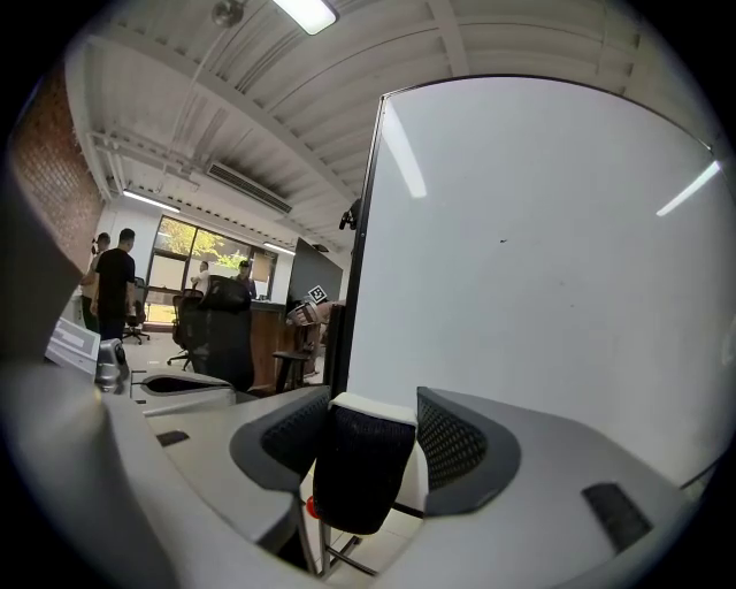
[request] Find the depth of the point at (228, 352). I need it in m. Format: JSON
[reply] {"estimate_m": 0.83}
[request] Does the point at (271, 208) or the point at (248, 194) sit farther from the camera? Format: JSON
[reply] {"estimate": "point at (271, 208)"}
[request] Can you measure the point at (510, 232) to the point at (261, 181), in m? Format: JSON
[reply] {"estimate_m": 3.73}
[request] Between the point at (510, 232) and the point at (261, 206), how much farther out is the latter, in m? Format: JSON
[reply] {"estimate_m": 2.65}
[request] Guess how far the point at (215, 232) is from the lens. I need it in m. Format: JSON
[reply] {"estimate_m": 3.55}
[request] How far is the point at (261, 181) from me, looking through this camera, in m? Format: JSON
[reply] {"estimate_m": 2.53}
